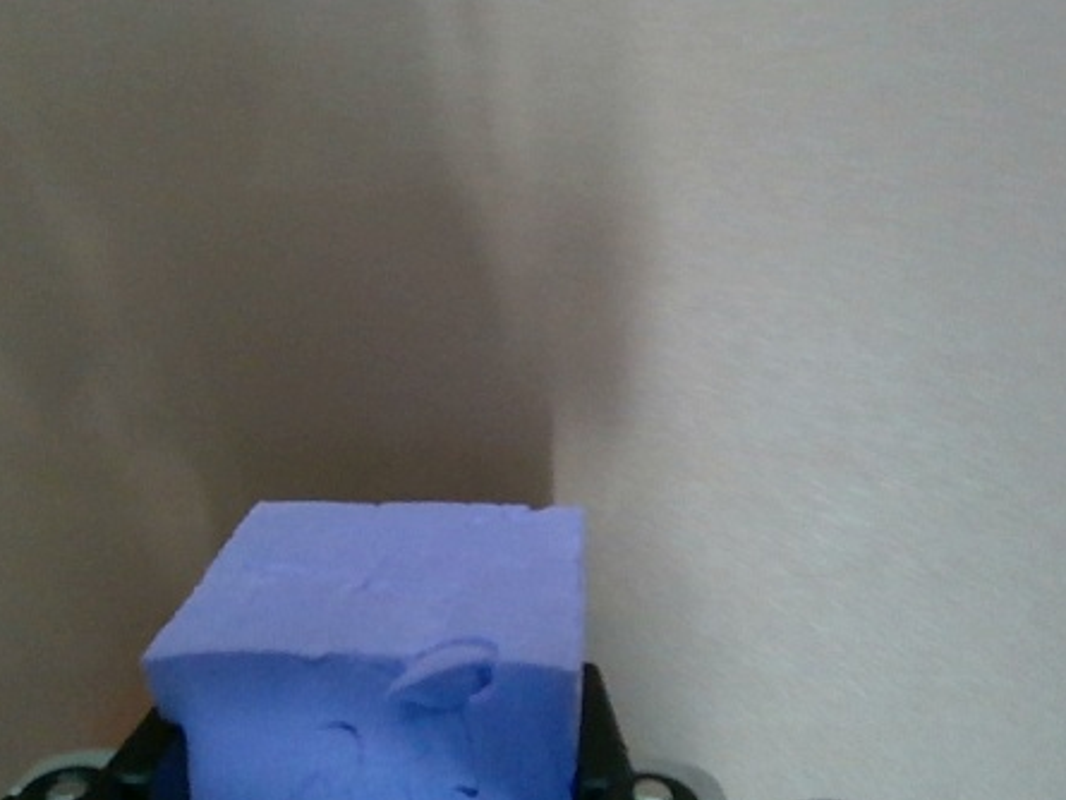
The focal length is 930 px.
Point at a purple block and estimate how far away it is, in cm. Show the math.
Position in the image: (365, 674)
Edges: (183, 726), (576, 726)
Size in pixels = 576 - 183 = 393 px
Actual size ~ 5.4 cm
Distance = focal length * actual size / size in pixels = 930 * 5.4 / 393 = 12.8 cm
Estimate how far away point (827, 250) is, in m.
0.17
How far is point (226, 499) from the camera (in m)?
0.21
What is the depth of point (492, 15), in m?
0.17
